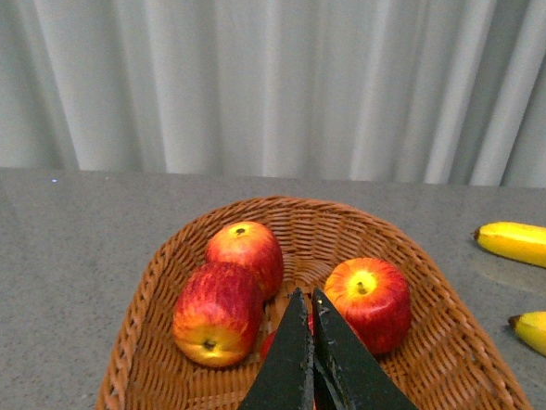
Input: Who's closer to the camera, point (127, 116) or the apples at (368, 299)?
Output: That would be the apples at (368, 299).
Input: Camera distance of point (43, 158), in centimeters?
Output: Maybe 63.6 centimeters.
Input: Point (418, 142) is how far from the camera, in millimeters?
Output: Estimated at 587 millimeters.
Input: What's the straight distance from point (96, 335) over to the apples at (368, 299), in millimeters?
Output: Around 230 millimeters.
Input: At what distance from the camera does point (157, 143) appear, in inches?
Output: 24.1 inches, roughly.
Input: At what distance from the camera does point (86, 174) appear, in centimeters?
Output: About 60.0 centimeters from the camera.
